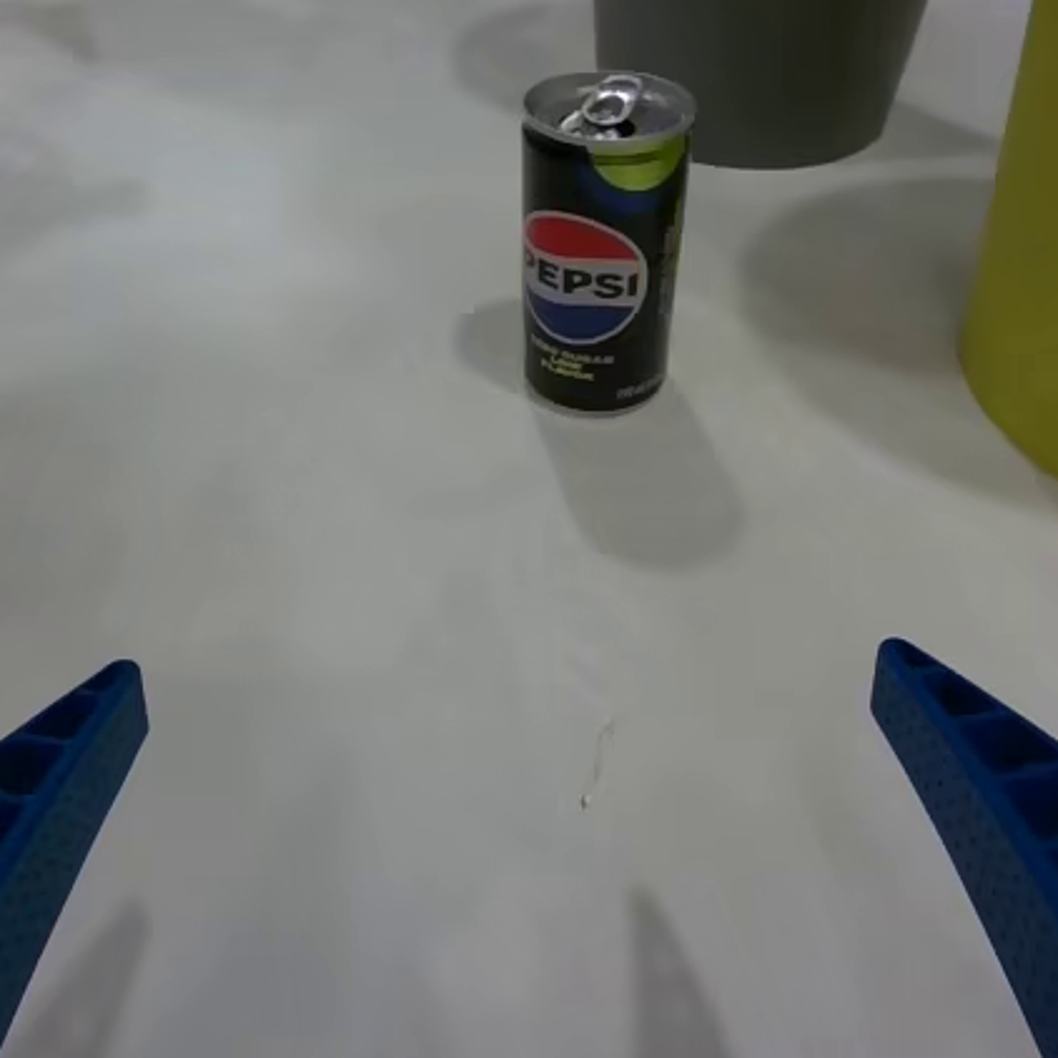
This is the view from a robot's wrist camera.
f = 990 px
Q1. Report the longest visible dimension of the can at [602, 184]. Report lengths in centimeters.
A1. 10.9

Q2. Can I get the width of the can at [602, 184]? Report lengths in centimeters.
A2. 4.7

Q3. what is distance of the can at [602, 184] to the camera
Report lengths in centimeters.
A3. 28.3

